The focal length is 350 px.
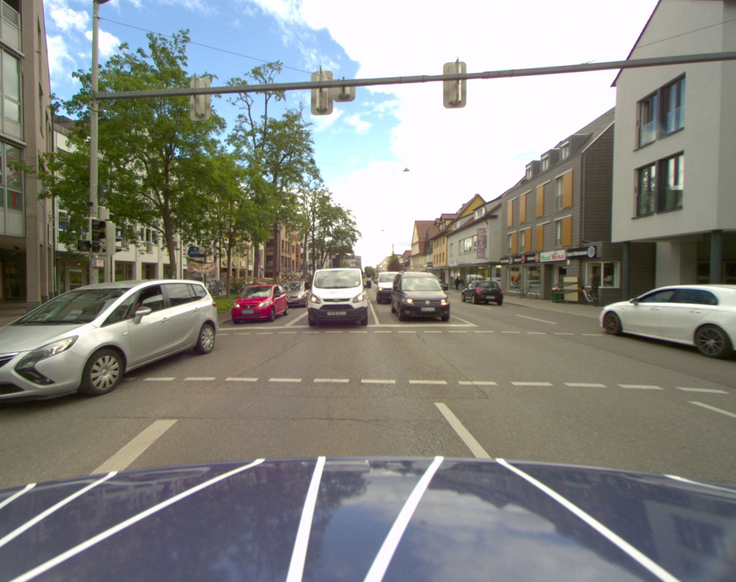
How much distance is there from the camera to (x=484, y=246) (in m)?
38.2

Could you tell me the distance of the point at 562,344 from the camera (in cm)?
970

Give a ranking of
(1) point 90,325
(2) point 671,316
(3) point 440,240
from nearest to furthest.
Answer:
(1) point 90,325 → (2) point 671,316 → (3) point 440,240

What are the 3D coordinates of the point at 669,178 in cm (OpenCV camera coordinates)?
(1276, -485, 1686)

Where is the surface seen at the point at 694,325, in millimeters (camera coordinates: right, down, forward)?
(6443, 683, 7992)

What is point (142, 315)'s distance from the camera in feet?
19.4

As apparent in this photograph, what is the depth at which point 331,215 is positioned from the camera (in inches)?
1872

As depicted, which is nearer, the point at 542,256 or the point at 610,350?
the point at 610,350

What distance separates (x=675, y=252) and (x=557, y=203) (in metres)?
7.25

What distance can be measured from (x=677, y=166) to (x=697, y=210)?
2347 millimetres

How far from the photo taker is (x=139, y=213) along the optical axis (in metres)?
12.1

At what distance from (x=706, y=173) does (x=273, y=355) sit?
17.5 meters

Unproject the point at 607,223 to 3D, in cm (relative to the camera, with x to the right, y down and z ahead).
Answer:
(1369, -396, 2235)

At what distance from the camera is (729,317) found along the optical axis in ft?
24.7

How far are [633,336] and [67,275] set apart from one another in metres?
32.8

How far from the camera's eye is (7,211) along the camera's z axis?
1174 centimetres

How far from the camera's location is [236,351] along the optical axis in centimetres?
816

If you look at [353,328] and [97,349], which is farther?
[353,328]

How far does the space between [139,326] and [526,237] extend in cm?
3000

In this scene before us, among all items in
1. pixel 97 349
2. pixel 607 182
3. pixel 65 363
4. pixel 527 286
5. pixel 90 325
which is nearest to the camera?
pixel 65 363

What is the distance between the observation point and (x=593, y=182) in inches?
873

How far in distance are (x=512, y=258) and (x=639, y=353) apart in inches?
956
